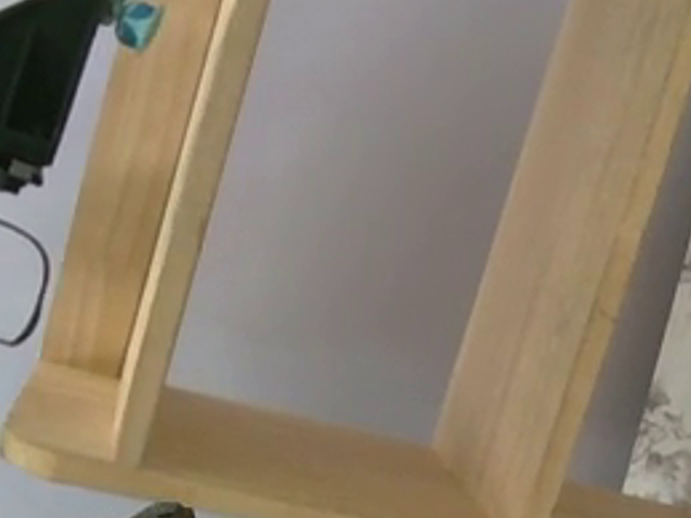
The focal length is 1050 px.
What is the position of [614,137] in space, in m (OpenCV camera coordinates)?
(0.150, -0.068, 0.580)

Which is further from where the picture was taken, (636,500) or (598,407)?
(598,407)

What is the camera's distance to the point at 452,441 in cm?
69.9

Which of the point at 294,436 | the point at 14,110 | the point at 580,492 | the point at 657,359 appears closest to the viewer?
the point at 14,110

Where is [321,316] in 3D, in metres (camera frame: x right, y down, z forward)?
(-0.018, 0.048, 0.868)

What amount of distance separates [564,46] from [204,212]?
31.7 cm

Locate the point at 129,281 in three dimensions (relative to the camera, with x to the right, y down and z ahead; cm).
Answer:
(-13.1, 1.6, 67.5)

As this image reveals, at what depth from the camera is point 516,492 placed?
1.868 ft

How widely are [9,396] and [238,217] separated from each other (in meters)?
0.219

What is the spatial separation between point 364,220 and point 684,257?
30.1 cm

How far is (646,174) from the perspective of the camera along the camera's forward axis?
0.537 m

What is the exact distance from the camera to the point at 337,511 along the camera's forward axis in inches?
20.88

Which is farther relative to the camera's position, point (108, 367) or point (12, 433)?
point (108, 367)

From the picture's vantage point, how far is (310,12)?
866 millimetres

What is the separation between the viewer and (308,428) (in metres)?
0.687

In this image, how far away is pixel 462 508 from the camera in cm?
60.1

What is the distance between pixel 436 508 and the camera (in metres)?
0.587

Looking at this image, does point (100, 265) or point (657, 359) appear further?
point (657, 359)

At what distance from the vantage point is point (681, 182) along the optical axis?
94.0 cm

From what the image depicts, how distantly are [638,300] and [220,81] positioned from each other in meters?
0.556

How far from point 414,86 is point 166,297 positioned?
43.0cm

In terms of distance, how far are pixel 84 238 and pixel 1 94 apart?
0.201m

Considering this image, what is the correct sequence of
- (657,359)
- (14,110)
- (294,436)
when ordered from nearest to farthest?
(14,110), (294,436), (657,359)
